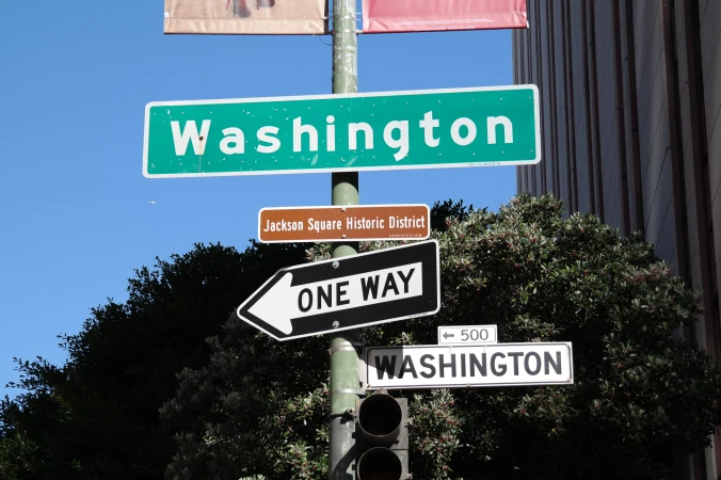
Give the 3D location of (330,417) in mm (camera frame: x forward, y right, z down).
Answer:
(6539, -174, 1015)

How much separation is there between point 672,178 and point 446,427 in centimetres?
884

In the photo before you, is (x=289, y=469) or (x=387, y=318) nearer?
(x=387, y=318)

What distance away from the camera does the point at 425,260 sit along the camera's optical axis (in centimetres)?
652

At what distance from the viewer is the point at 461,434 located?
1639cm

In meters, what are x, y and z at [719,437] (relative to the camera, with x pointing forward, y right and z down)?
(19.30, 6.08, 3.35)

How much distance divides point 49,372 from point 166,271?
11.5 ft

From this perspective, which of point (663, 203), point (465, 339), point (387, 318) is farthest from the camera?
point (663, 203)

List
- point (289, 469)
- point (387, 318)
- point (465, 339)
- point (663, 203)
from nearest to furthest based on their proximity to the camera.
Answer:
1. point (387, 318)
2. point (465, 339)
3. point (289, 469)
4. point (663, 203)

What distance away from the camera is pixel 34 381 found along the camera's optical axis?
26.5 meters

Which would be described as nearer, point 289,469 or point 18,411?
point 289,469

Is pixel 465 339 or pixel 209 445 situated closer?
pixel 465 339

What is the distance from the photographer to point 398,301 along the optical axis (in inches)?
255

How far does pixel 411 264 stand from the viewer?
6.54 m

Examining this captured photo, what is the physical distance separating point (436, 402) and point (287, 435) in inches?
84.7

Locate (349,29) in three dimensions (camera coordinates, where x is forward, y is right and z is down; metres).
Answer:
(7.34, -0.07, -1.36)

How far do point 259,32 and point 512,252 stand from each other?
947 cm

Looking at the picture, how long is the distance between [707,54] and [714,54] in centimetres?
64

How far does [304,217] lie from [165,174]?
0.96 meters

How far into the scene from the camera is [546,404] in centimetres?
1571

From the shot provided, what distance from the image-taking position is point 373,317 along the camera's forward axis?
256 inches

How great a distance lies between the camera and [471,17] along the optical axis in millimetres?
7562

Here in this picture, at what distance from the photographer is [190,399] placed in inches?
729
